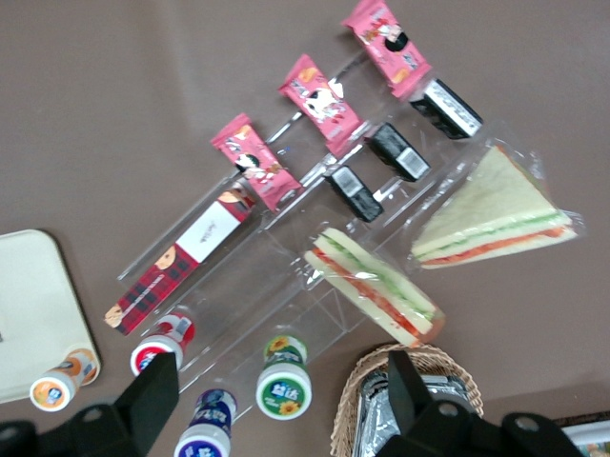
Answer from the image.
- Along the line the hand is pointing, how far ahead of the fingertips does the sandwich near (374, 286) lie in meters? Format: JSON
- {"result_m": 0.204}
- How far to the left or right of where the gripper is pointing is the sandwich near (374, 286) in meters? Format: JSON Use signs: + is right.
- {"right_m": 0.072}
